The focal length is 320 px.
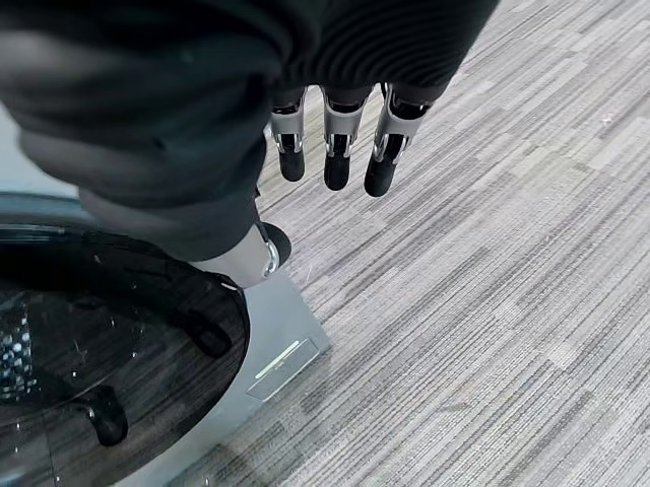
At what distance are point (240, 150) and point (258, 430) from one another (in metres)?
0.700

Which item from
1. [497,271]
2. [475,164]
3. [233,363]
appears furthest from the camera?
[475,164]

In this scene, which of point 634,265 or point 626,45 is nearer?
point 634,265

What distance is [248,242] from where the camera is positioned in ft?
0.297

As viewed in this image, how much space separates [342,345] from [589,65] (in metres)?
1.158

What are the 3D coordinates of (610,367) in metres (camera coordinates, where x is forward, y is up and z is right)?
(0.573, -0.195, 0.539)

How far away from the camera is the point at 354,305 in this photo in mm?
746

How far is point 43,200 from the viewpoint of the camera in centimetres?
21.0

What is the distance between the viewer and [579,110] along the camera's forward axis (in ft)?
2.964

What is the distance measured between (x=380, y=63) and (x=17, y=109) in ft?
0.219

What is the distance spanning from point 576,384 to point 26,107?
0.776 meters

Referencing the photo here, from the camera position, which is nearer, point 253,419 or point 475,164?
point 253,419

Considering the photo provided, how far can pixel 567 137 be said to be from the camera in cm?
86.3

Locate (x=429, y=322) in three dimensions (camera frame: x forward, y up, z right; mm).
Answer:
(687, -135, 255)

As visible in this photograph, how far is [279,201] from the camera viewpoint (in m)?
0.984

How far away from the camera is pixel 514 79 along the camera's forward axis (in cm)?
103.1

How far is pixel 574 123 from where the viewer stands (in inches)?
34.75

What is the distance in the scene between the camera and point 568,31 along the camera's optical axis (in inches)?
43.23

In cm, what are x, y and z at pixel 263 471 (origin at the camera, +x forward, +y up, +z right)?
(61.2, -40.2, -8.6)

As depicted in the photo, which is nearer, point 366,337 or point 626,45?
point 366,337

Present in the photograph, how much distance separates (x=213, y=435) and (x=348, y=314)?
1.185 ft

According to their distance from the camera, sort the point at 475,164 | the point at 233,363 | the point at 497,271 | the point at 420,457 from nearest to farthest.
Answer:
1. the point at 233,363
2. the point at 420,457
3. the point at 497,271
4. the point at 475,164

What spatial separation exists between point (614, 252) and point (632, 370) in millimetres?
250
